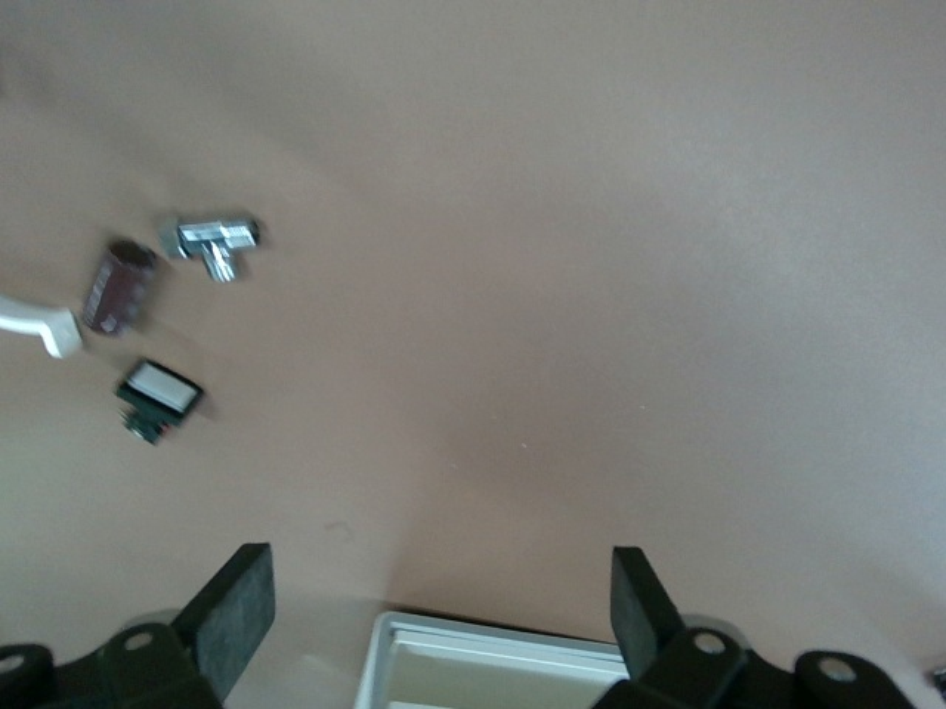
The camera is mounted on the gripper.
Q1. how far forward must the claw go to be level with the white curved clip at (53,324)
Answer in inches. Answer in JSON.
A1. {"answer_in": 9.1}

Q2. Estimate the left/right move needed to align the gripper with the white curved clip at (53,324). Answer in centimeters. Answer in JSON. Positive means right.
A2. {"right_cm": -28.0}

